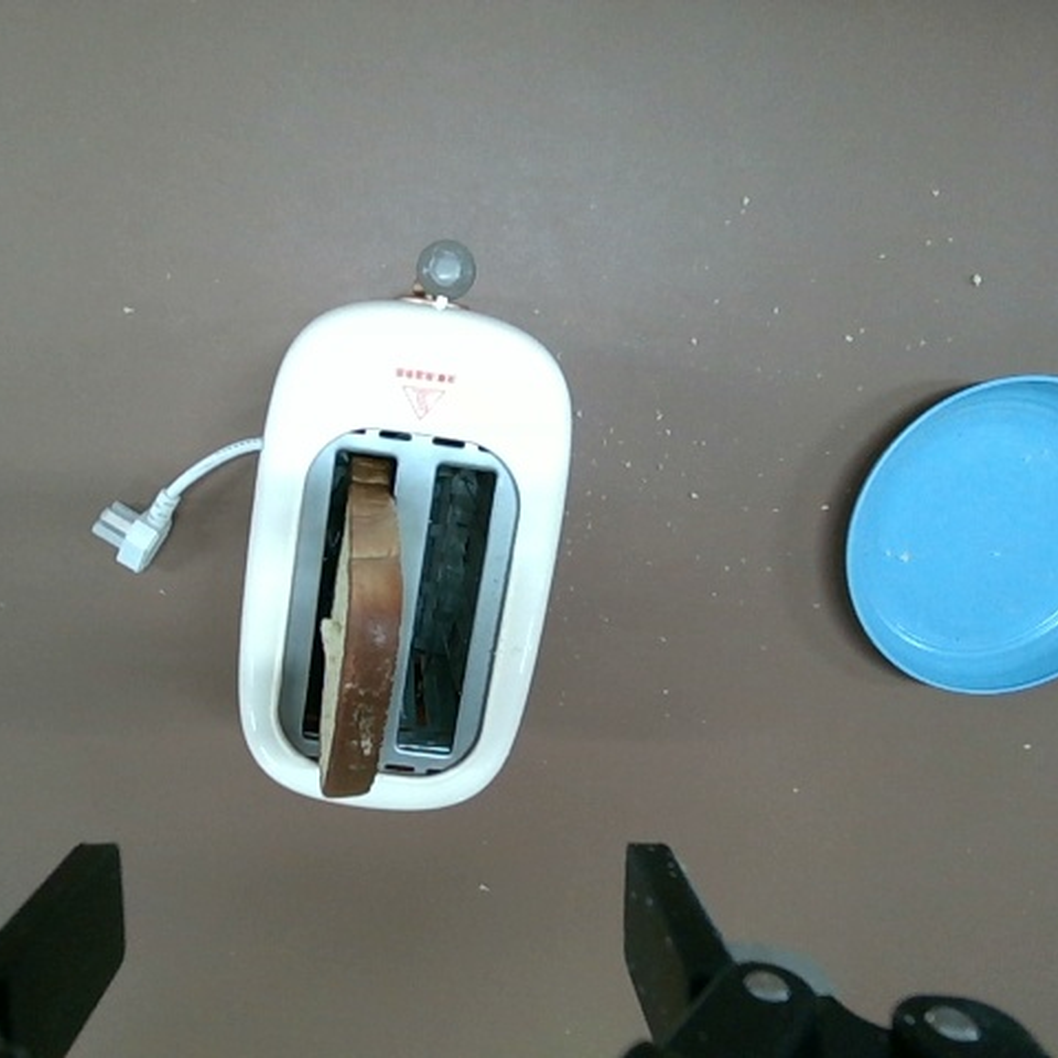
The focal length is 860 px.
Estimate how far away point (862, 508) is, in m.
0.511
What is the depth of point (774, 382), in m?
0.508
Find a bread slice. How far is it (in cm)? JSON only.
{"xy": [366, 611], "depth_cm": 28.6}
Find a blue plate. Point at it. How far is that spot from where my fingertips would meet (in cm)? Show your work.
Where the fingertips would meet: at (376, 861), depth ~ 16.4 cm
Blue plate: at (988, 530), depth ~ 52.9 cm
Forward = object depth - fingertip depth = 52.9 - 16.4 = 36.5 cm
Right of the fingertips ~ 35.9 cm
Down from the fingertips ~ -6.8 cm
Total distance = sqrt(forward**2 + right**2 + down**2) = sqrt(36.5**2 + 35.9**2 + (-6.8)**2) = 51.6 cm
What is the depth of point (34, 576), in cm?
51.4
